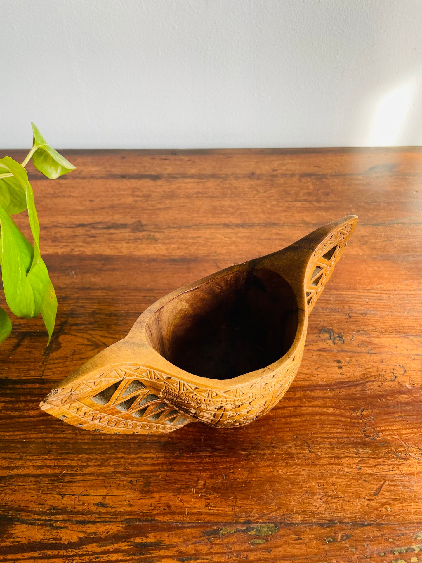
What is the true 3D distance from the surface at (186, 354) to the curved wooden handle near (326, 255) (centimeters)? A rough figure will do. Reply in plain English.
A straight line from the surface at (186, 354) to the curved wooden handle near (326, 255) would be 12 centimeters long.
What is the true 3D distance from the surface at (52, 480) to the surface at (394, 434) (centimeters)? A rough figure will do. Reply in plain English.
A straight line from the surface at (52, 480) to the surface at (394, 434) would be 23 centimeters long.
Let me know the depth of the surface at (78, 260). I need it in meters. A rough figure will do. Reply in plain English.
The surface at (78, 260) lies at roughly 0.59 meters from the camera.
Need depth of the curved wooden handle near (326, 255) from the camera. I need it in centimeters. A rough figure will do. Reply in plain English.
From where the picture was taken, the curved wooden handle near (326, 255) is about 48 centimeters away.
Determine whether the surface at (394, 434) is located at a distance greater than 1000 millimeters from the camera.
nope
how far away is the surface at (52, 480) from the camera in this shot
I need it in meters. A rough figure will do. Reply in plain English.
Along the camera's viewing axis, the surface at (52, 480) is 0.43 meters out.
